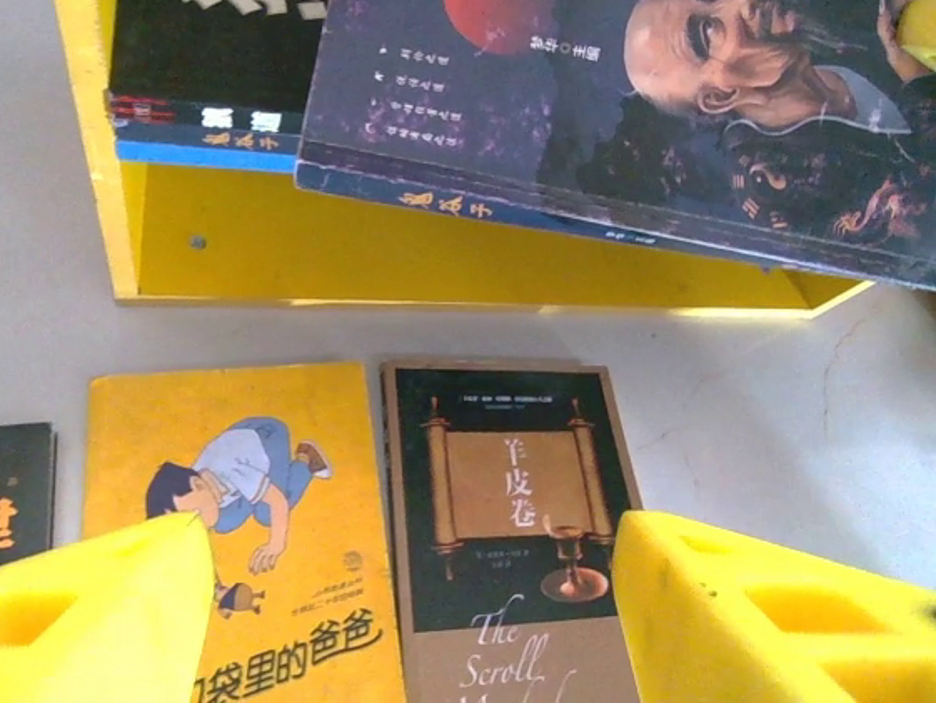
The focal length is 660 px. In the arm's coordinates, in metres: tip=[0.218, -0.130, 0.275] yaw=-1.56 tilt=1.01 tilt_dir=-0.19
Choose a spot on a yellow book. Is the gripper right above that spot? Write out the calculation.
Yellow book: at (266, 451)
Where the gripper would land: (252, 640)
Error right in the picture ≈ -0.003 m
Error up in the picture ≈ 0.087 m
Picture right, in the arm's axes = (cos(yaw), sin(yaw)) = (cos(-1.56), sin(-1.56)) = (0.011, -1.000)
Picture up, in the arm's axes = (-sin(yaw), cos(yaw)) = (1.000, 0.011)
Move = error right * picture right + error up * picture up = -0.003 * (0.011, -1.000) + 0.087 * (1.000, 0.011) = (0.087, 0.004) m
Target = tip + move = (0.218, -0.130) + (0.087, 0.004) = (0.305, -0.126) m
Length of the move = sqrt(0.087^2 + 0.004^2) = 0.087 m
Lined up (within 0.02 m)? 0.087 >= 0.02, so no
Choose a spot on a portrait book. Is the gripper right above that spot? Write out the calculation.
Portrait book: at (674, 75)
Where the gripper would land: (252, 640)
Error right in the picture ≈ 0.090 m
Error up in the picture ≈ 0.144 m
Picture right, in the arm's axes = (cos(yaw), sin(yaw)) = (cos(-1.56), sin(-1.56)) = (0.011, -1.000)
Picture up, in the arm's axes = (-sin(yaw), cos(yaw)) = (1.000, 0.011)
Move = error right * picture right + error up * picture up = 0.090 * (0.011, -1.000) + 0.144 * (1.000, 0.011) = (0.145, -0.088) m
Target = tip + move = (0.218, -0.130) + (0.145, -0.088) = (0.363, -0.218) m
Length of the move = sqrt(0.145^2 + (-0.088)^2) = 0.170 m
Lined up (within 0.02 m)? 0.170 >= 0.02, so no
